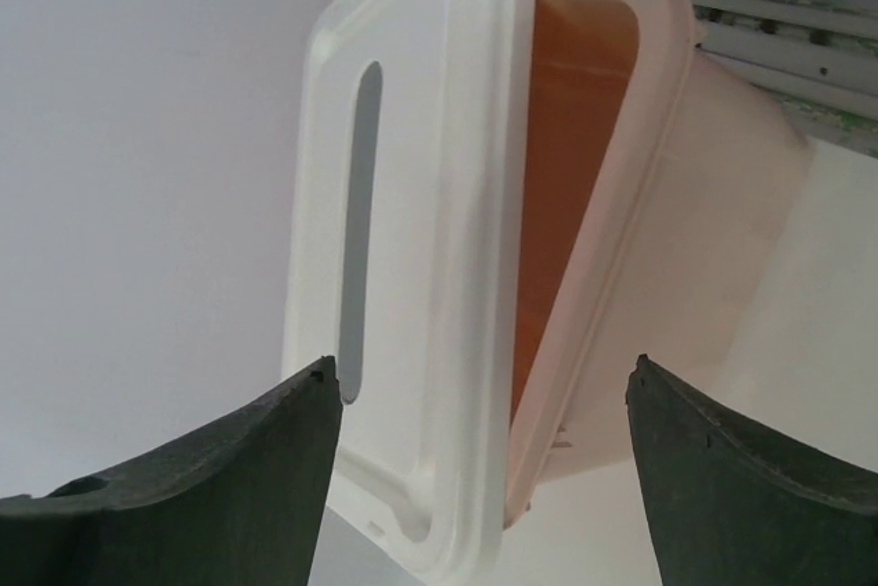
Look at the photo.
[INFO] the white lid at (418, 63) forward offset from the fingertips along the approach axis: 16 cm
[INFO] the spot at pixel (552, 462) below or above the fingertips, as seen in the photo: Below
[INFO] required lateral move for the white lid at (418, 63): Left
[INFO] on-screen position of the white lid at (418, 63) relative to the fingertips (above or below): Above
